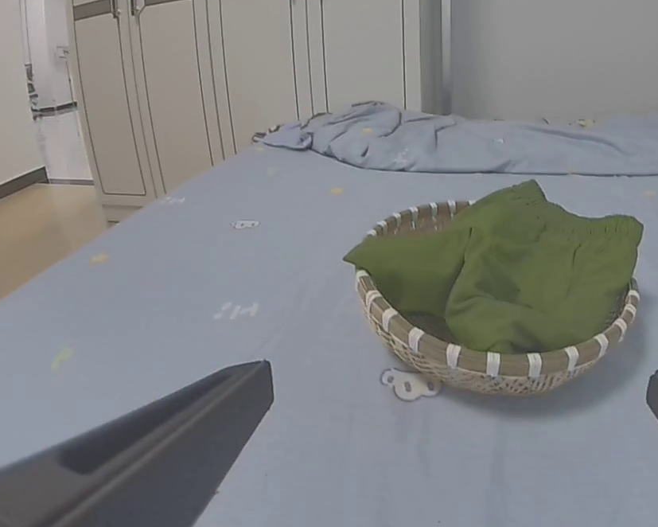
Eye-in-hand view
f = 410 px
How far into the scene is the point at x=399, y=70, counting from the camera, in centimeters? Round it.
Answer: about 129 cm
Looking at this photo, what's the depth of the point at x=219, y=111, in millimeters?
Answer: about 1596 mm
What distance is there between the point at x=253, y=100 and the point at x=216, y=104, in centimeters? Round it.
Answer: about 17 cm
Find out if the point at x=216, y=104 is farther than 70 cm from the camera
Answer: yes
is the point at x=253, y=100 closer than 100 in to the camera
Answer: yes
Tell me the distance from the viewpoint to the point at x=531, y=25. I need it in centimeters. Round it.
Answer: about 145 cm
